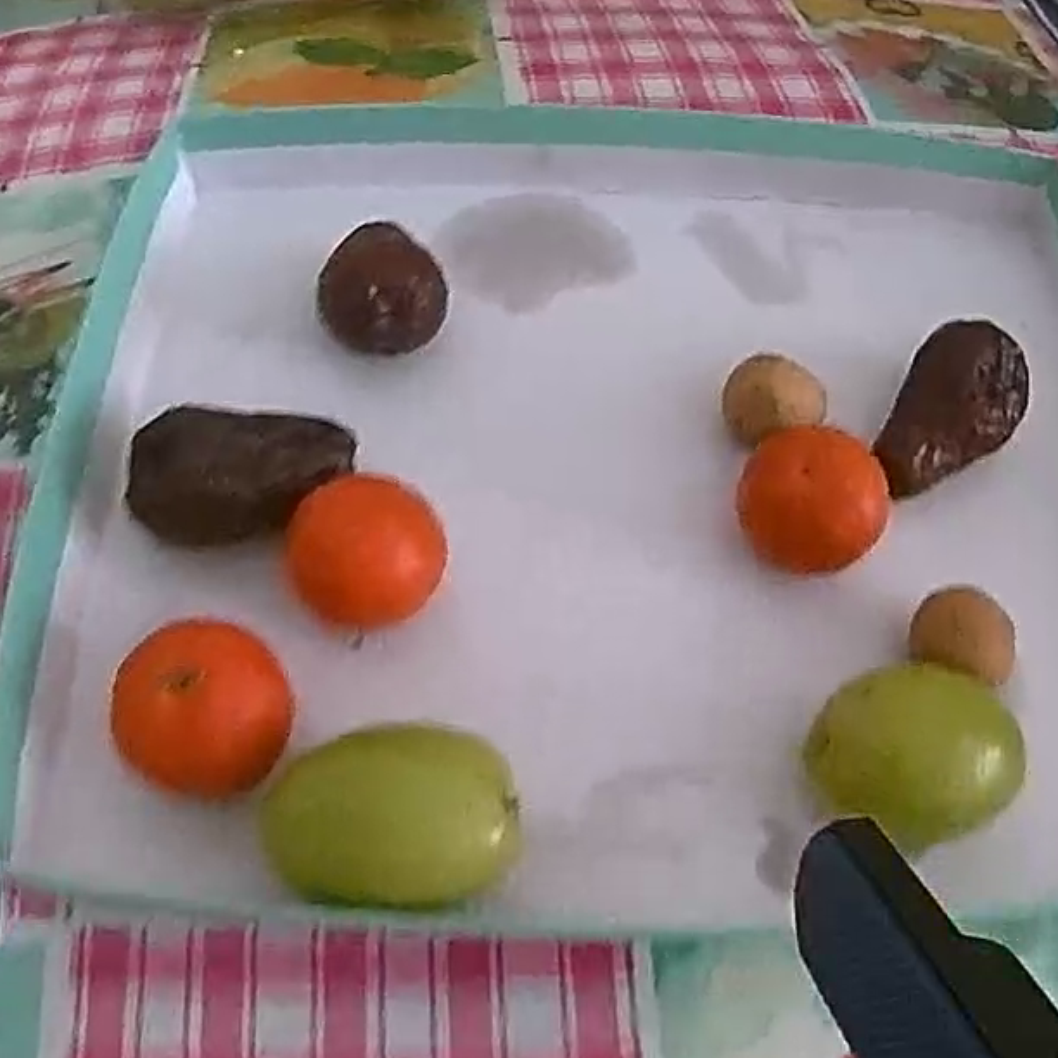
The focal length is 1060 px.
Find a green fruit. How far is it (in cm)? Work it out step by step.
Location: (389, 813)
Edges: (260, 816), (517, 816)
Apparent size = 517 - 260 = 257 px
Physical size: about 5.0 cm
Depth = focal length * physical size / apparent size = 1060 * 5.0 / 257 = 20.6 cm
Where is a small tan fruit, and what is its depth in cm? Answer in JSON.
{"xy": [965, 633], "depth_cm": 21.2}
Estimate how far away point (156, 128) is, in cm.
35.1
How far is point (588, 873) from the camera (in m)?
0.21
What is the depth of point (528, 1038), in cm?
19.9
